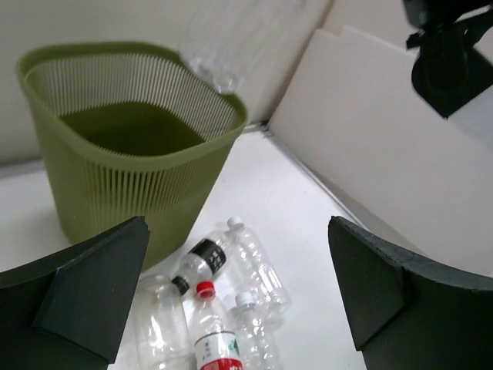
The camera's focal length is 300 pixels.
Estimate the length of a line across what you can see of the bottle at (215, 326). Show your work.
Actual span ≈ 7.2 cm
Edge pixels: (191, 330), (233, 324)
Apparent span = sqrt((233 - 191)^2 + (330 - 324)^2) = 42 px
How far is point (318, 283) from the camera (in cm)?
64.6
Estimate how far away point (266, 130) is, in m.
1.02
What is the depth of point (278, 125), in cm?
102.4
